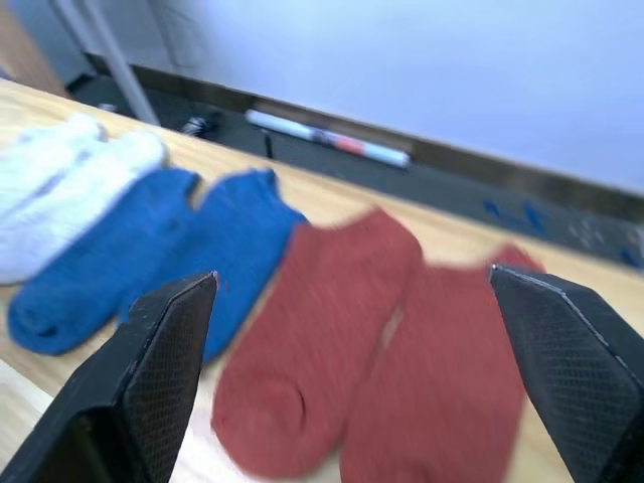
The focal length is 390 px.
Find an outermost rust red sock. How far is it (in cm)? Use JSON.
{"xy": [294, 372], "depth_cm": 24.1}
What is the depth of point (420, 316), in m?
0.259
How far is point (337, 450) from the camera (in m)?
0.213
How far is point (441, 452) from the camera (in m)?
0.205
